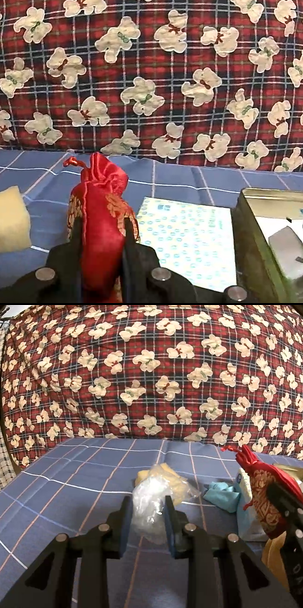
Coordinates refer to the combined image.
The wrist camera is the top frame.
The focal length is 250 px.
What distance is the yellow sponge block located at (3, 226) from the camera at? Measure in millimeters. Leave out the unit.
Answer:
203
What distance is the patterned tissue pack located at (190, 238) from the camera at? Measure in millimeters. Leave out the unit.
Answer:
190
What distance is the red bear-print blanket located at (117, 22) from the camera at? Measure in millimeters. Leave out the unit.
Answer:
383
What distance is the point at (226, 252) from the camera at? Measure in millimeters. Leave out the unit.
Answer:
179
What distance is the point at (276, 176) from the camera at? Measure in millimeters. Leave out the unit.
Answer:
483
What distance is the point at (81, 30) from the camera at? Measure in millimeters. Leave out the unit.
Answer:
383
